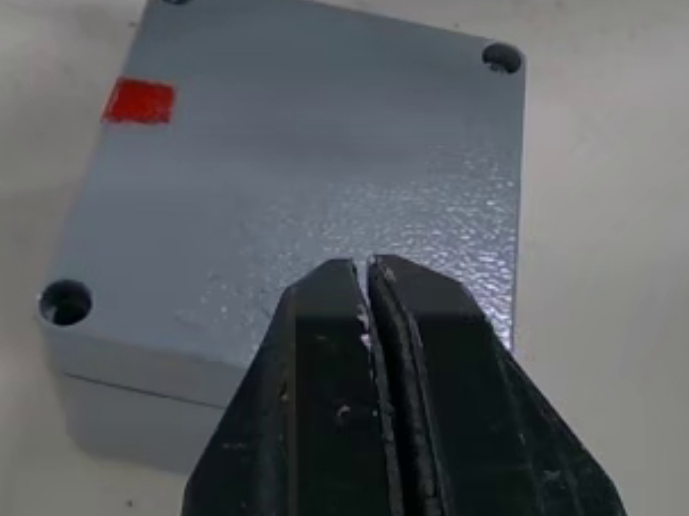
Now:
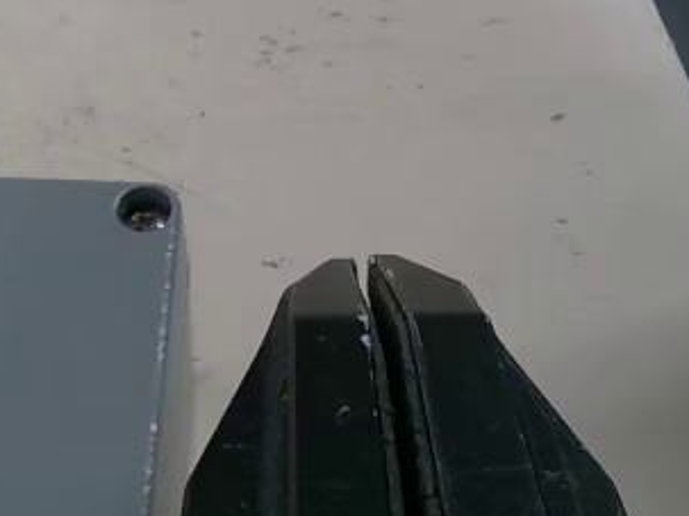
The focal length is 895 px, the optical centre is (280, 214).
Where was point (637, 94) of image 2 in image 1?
out of view
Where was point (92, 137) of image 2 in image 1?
hidden
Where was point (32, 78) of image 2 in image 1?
out of view
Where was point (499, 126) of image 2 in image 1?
out of view
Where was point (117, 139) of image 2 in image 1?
hidden
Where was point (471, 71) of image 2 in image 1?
[674, 30]
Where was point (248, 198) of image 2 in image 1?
hidden
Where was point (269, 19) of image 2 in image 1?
out of view
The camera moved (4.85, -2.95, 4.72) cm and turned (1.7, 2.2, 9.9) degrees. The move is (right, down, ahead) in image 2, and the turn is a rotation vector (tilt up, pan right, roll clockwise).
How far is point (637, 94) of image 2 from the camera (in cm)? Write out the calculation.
In image 1: out of view, so can't triangulate
Depth: about 21.8 cm
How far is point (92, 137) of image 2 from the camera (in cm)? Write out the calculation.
In image 1: hidden, so can't triangulate
Depth: about 20.1 cm
